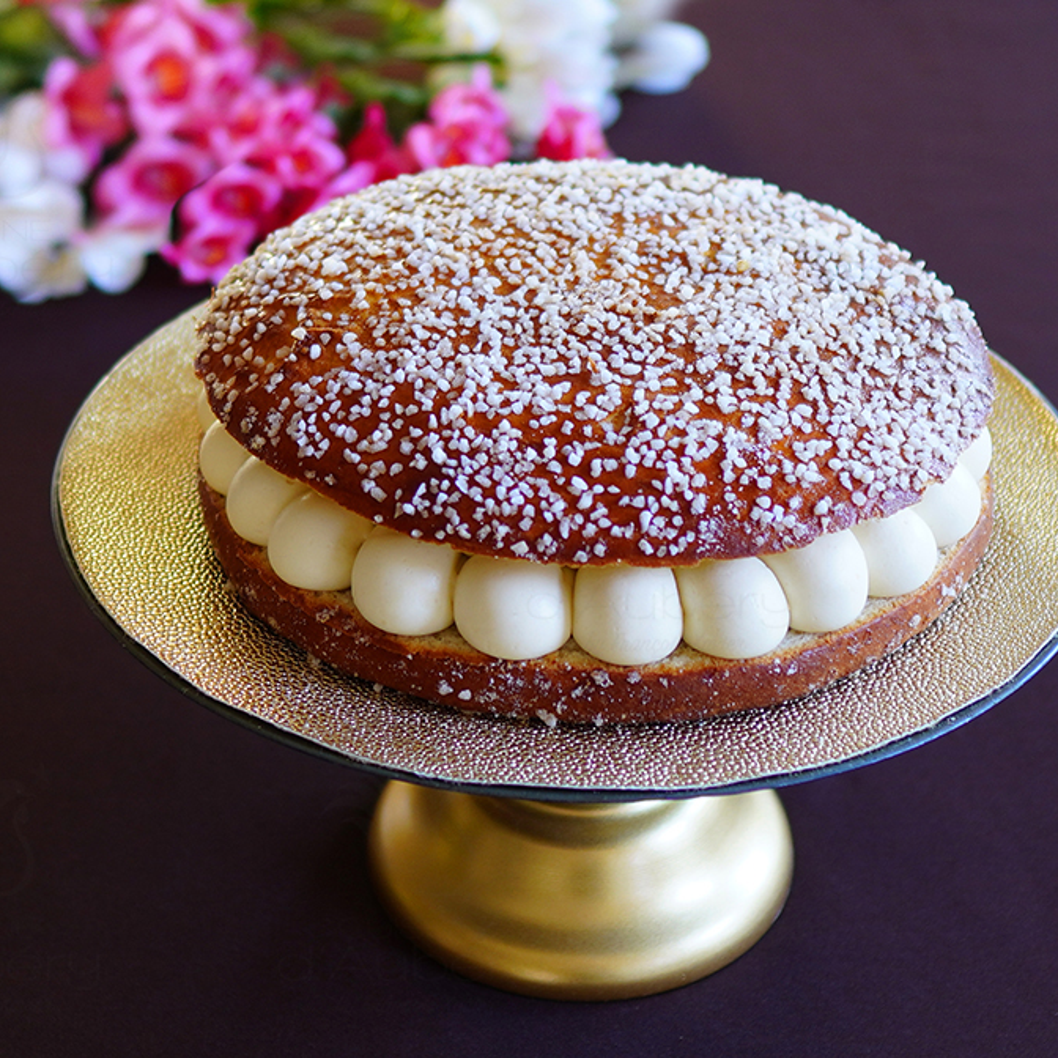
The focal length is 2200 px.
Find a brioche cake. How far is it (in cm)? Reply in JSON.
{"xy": [589, 441], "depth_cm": 56.1}
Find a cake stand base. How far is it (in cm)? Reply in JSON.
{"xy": [580, 887], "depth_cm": 66.9}
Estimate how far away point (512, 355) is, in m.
0.577
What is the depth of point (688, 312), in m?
0.591
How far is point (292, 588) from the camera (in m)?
0.598
